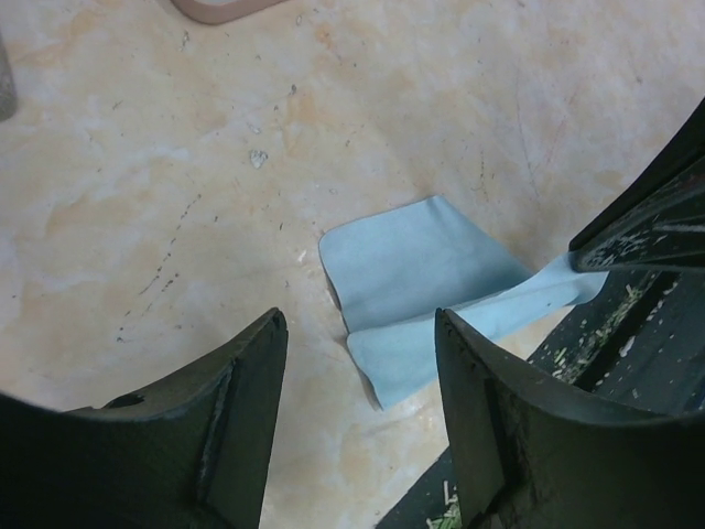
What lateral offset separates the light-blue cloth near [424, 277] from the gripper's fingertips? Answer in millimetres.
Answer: Probably 33 mm right.
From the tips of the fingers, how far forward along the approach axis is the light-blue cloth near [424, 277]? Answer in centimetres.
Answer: That'd be 5.6 cm.
